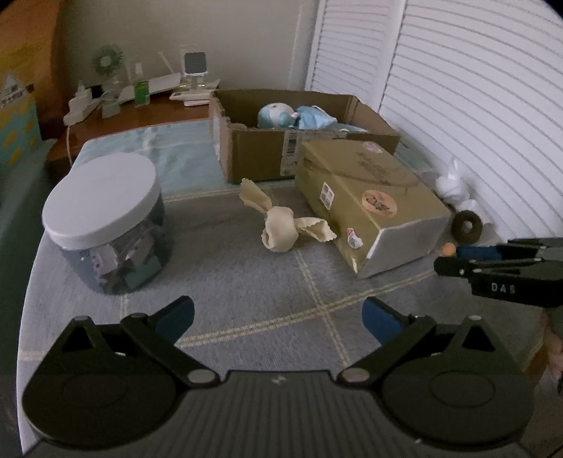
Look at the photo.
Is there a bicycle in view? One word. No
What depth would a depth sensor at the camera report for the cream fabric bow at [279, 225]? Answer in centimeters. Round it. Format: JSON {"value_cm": 21}
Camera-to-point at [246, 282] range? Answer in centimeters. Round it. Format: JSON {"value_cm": 20}
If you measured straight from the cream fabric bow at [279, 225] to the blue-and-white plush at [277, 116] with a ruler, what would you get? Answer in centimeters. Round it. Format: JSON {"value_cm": 17}
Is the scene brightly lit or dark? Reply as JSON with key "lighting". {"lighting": "bright"}
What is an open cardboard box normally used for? storing or carrying things
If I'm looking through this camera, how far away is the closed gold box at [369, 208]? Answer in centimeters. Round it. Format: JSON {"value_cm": 18}
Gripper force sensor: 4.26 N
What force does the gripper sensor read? 4.26 N
